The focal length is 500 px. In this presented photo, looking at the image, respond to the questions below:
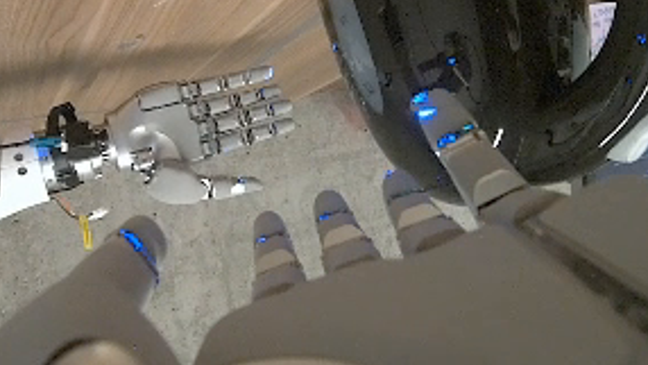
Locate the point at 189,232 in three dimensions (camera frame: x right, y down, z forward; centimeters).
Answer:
(-29.1, 9.5, 104.0)

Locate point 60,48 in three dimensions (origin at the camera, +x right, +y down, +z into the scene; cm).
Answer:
(-26.5, -12.2, 45.9)

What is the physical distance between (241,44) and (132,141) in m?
0.180

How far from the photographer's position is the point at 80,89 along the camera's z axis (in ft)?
1.941

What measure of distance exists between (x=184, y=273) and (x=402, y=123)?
0.823 metres

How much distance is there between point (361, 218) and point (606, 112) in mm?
1078

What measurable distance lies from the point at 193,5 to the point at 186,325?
0.715 metres

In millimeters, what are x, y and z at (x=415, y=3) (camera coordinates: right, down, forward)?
(47, -89, 274)

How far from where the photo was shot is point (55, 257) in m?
0.880

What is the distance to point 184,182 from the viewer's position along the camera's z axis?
525mm

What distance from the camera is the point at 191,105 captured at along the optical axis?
0.537 meters

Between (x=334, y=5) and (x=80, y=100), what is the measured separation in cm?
47.7

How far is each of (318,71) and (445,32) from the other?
59.2 centimetres

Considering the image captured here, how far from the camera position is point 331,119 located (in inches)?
51.79

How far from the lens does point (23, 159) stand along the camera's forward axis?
0.457m

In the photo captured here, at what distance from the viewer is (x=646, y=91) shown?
0.784ft

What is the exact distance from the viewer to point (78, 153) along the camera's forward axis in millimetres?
486

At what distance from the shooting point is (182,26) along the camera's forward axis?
1.601 ft
